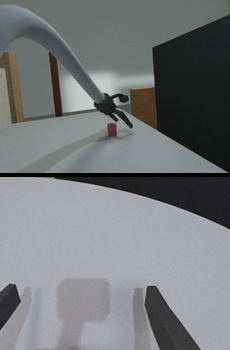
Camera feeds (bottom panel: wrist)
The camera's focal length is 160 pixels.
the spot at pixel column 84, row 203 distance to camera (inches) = 6.6
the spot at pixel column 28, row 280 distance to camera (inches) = 5.5
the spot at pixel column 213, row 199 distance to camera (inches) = 17.9
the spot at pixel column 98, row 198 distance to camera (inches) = 6.6
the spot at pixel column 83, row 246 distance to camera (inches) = 5.9
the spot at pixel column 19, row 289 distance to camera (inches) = 5.4
